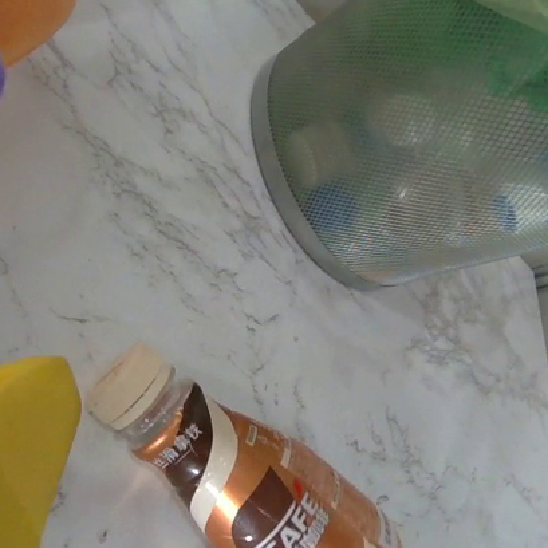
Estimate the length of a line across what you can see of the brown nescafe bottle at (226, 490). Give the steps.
True size ≈ 4.9 cm
Opposite edges: (198, 524), (276, 432)
Apparent size = √((276 − 198)² + (524 − 432)²) = 121 px
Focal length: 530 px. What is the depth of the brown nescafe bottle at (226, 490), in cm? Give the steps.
Depth = focal length × true size ÷ apparent size = 530 × 4.9 ÷ 121 = 21.5 cm
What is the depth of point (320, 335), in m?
0.357
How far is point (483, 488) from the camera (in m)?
0.472
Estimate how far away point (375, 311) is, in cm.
42.2
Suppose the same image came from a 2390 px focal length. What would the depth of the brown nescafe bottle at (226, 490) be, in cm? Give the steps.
Depth = focal length × true size ÷ apparent size = 2390 × 4.9 ÷ 121 = 96.8 cm
